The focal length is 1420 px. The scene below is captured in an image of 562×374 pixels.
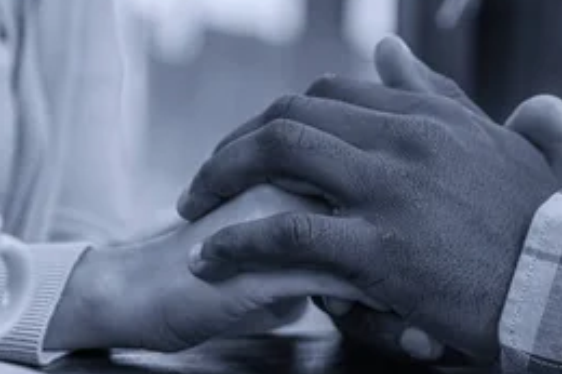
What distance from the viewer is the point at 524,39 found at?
2.95m

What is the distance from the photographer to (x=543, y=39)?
293 cm

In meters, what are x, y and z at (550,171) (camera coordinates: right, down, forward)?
(0.19, -0.01, 1.01)

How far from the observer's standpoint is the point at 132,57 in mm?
4556

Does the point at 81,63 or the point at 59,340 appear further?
the point at 81,63

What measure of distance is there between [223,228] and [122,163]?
2.18ft

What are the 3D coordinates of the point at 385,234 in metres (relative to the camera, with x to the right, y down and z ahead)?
(0.07, 0.03, 0.91)

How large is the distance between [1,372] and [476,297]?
1.04 ft

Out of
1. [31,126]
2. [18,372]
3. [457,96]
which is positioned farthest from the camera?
[31,126]

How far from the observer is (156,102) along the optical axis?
492cm

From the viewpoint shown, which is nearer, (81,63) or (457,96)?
(457,96)

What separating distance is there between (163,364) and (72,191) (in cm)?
59

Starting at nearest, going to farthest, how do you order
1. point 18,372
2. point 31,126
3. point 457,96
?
point 18,372, point 457,96, point 31,126

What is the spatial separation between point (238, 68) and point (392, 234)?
340 cm

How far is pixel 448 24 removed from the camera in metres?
2.93

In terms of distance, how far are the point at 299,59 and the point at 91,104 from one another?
2318 millimetres

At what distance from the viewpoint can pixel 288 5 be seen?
3.79 metres

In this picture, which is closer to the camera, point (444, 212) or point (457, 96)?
point (444, 212)

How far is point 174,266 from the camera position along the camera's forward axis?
98 cm

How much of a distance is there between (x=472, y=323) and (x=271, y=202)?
168mm

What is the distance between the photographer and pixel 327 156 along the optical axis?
935 millimetres

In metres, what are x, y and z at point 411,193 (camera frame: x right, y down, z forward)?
(0.08, 0.00, 0.92)

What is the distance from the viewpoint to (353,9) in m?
3.49
